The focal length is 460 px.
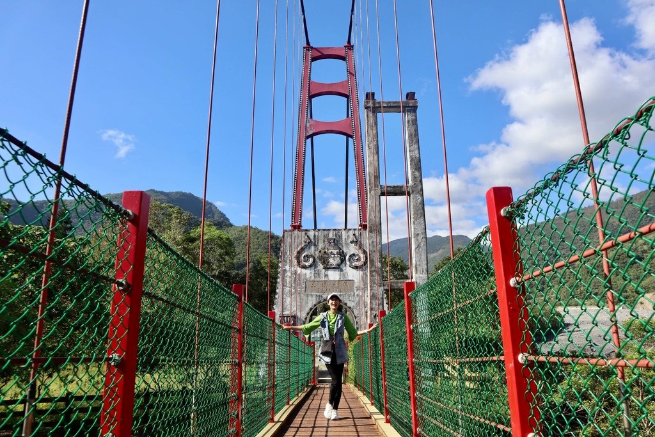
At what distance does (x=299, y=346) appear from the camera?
21.5 ft

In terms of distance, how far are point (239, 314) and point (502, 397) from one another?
1.50 meters

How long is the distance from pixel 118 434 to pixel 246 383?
1730 millimetres

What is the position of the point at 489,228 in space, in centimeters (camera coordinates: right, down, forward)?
(44, 3, 125)

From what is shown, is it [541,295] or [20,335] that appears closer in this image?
[541,295]

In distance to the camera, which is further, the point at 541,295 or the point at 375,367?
the point at 375,367

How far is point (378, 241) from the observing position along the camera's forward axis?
10383mm

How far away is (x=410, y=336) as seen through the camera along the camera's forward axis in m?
2.49

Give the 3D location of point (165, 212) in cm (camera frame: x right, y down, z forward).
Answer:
(-794, -31, 2269)

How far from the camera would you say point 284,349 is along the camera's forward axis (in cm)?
477

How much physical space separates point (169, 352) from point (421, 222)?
917 centimetres

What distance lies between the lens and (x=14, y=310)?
3963 mm

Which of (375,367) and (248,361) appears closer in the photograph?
(248,361)

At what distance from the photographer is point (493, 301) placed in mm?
1326

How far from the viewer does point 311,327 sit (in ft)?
11.2

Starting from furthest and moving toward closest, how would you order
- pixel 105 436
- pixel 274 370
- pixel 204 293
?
pixel 274 370 → pixel 204 293 → pixel 105 436

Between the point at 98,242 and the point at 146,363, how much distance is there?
0.45 meters

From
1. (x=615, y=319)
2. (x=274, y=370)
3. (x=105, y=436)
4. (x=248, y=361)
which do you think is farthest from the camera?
(x=274, y=370)

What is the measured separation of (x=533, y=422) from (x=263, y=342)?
255cm

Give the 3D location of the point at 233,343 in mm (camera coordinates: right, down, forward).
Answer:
(-474, 632, 2346)

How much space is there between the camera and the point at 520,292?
1101mm

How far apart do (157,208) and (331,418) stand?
20.5 m

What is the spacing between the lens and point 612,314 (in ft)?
2.68
